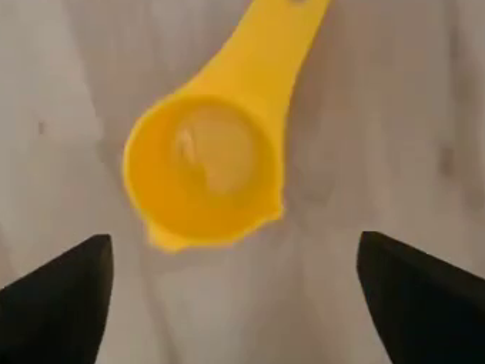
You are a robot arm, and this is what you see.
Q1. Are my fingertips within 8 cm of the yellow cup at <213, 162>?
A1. No

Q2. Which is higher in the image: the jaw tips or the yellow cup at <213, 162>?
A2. The yellow cup at <213, 162>

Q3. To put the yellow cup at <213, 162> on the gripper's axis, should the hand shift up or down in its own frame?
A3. Down

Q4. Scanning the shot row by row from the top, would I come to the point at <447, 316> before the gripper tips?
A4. No

